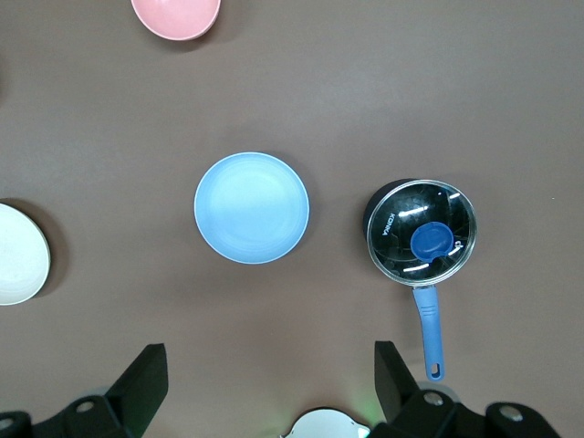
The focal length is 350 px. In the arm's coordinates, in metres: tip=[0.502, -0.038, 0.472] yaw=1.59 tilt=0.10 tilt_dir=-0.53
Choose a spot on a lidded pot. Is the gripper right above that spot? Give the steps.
Lidded pot: pixel (422, 234)
Where the gripper would land: (299, 201)
Offset right in the image ≈ 0.177 m
Offset up in the image ≈ -0.030 m
Image right, in the arm's axes = (cos(yaw), sin(yaw)) = (cos(1.59), sin(1.59)) = (-0.019, 1.000)
Image up, in the arm's axes = (-sin(yaw), cos(yaw)) = (-1.000, -0.019)
Move = offset right × image right + offset up × image up = 0.177 × (-0.019, 1.000) + (-0.030) × (-1.000, -0.019) = (0.027, 0.178) m
Goal = tip + move = (0.502, -0.038) + (0.027, 0.178) = (0.529, 0.140) m
Length of the move = √(0.027² + 0.178²) = 0.180 m
Lined up (within 0.02 m)? 0.180 ≥ 0.02, so no
